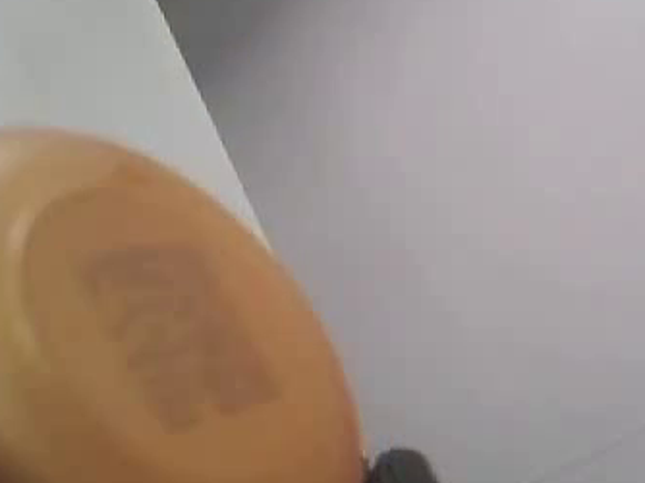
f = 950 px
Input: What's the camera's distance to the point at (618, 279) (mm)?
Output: about 931 mm
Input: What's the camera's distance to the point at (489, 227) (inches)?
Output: about 40 in
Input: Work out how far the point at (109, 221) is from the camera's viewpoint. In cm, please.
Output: about 8 cm
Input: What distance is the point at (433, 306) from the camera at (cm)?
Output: about 103 cm
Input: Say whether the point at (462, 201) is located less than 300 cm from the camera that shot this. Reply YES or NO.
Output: YES
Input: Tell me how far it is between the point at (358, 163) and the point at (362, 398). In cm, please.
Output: about 27 cm
